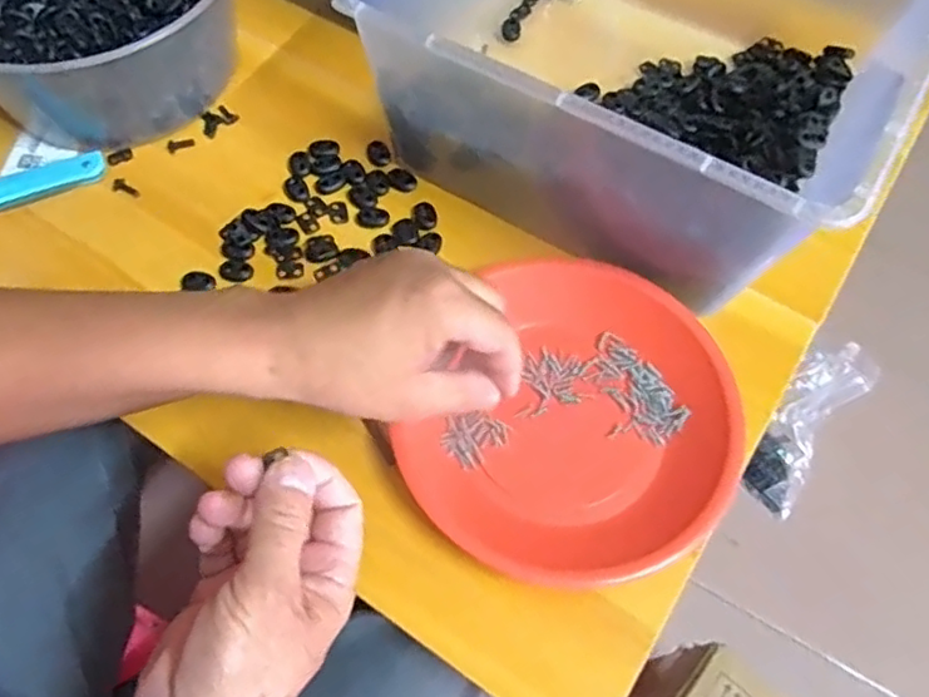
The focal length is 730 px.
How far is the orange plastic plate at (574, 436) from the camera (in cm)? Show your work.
Opposite edges: (388, 429), (743, 429)
Physical size ≈ 20.7 cm
Size in the image = 743 - 388 = 355 px
Depth = focal length · physical size / size in the image = 730 · 20.7 / 355 = 42.6 cm
